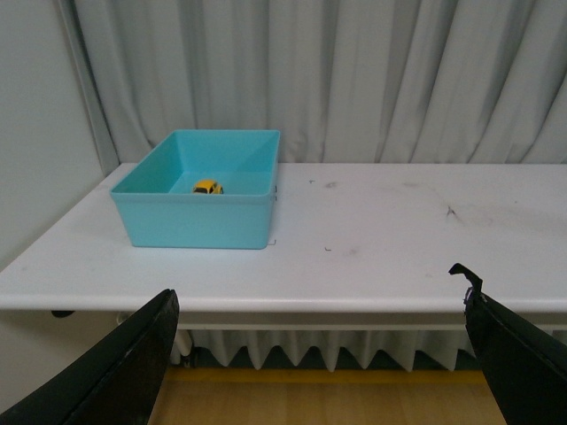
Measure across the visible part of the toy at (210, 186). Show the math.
Actual size ≈ 5.1 cm
Edges: (194, 186), (221, 186)
Apparent size = 221 - 194 = 27 px
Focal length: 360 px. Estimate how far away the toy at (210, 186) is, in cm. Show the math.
Distance = focal length · actual size / apparent size = 360 · 5.1 / 27 = 68.0 cm
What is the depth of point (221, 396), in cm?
95.2
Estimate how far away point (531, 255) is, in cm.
54.4
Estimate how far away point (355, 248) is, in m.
0.56
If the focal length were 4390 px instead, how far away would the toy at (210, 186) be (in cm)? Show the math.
Distance = focal length · actual size / apparent size = 4390 · 5.1 / 27 = 829.2 cm
